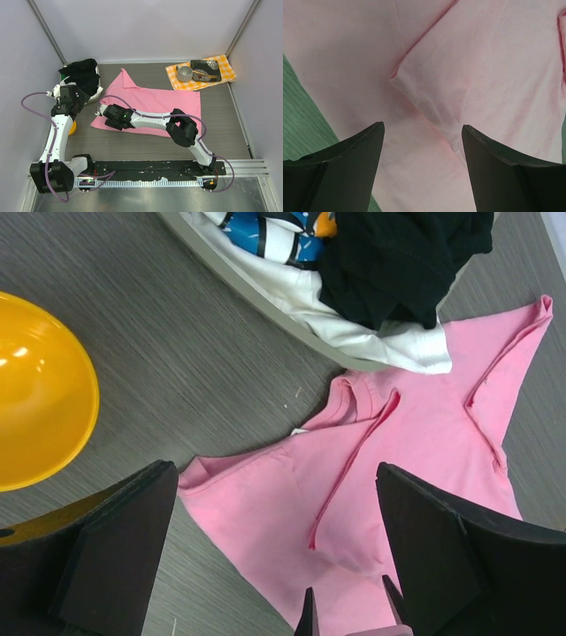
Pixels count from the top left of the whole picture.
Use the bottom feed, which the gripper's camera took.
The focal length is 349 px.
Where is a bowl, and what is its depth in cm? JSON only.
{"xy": [36, 388], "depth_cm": 23.2}
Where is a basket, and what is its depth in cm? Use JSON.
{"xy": [255, 296], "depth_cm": 23.1}
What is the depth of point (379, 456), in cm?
36.2
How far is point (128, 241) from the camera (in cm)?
25.0
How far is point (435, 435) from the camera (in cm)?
39.4
